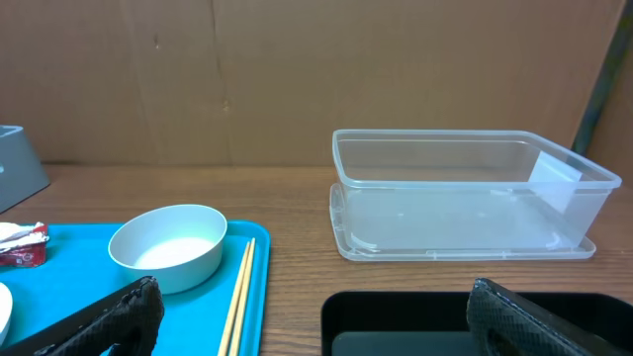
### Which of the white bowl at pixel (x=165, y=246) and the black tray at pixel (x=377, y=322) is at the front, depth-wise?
the black tray

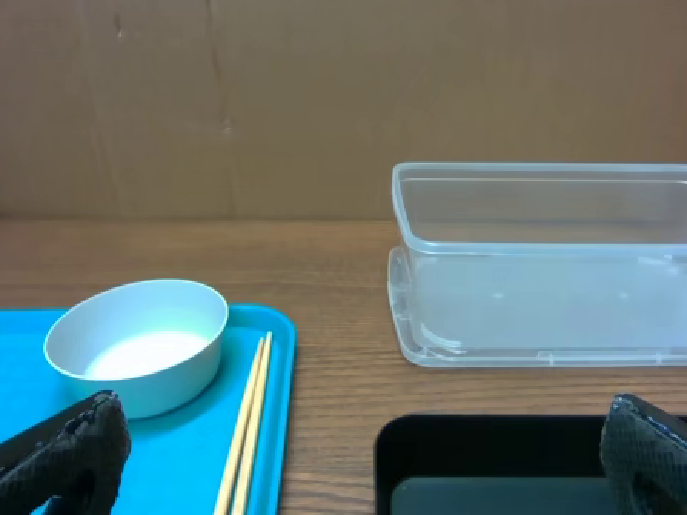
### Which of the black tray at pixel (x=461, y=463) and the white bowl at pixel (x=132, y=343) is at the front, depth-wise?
the black tray

